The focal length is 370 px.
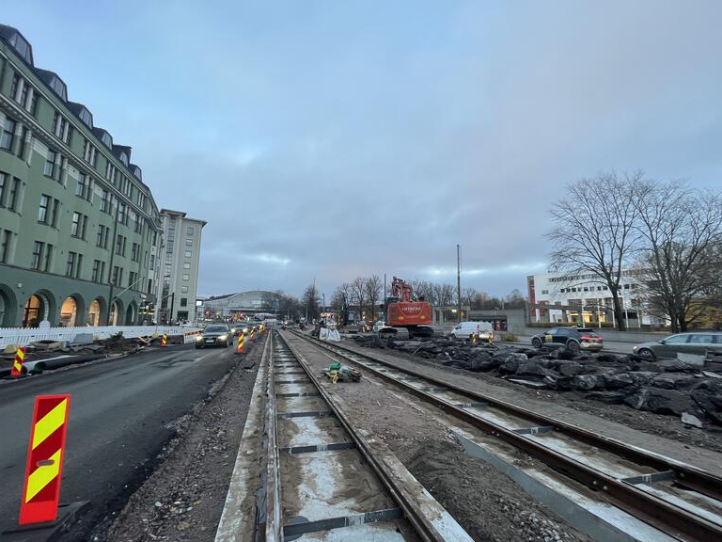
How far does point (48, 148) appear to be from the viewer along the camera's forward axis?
27.9 meters

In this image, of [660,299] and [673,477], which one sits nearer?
[673,477]

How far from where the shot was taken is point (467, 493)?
4.09m

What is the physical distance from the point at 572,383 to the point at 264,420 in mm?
8291

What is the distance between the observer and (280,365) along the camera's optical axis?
15.9m

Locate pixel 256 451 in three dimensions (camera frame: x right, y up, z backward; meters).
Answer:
(-1.55, -2.66, -5.47)

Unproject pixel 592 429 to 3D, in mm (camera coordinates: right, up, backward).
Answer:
(4189, -2865, -6673)

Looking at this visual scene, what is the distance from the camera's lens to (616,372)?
11171mm

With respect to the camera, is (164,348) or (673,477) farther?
(164,348)

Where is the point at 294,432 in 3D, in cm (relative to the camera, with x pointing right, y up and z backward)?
(-114, -277, -637)

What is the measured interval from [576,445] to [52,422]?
6.69 meters

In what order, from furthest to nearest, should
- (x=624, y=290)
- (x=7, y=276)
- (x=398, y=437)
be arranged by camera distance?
(x=624, y=290) → (x=7, y=276) → (x=398, y=437)

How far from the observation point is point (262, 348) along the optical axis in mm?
26792

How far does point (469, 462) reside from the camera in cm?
504

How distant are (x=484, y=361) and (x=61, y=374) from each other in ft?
52.6

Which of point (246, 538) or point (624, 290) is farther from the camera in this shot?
point (624, 290)

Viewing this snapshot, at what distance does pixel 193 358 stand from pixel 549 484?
59.5 ft

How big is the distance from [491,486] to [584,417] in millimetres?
4662

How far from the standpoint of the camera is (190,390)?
10432mm

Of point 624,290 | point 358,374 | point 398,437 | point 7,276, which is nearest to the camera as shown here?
point 398,437

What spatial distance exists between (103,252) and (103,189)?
624 centimetres

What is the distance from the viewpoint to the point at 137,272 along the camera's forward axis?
150 feet

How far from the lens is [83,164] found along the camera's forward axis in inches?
1264
